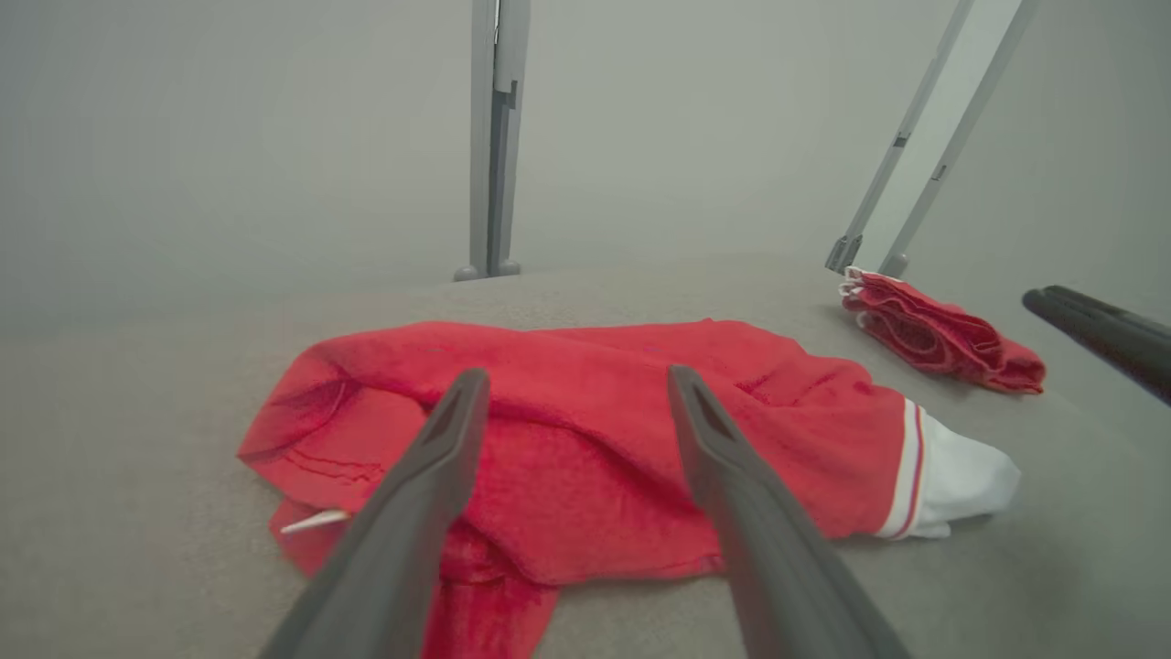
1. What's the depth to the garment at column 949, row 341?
The camera is 14.3 in from the garment at column 949, row 341.
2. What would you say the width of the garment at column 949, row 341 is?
I'd say 2.4 in.
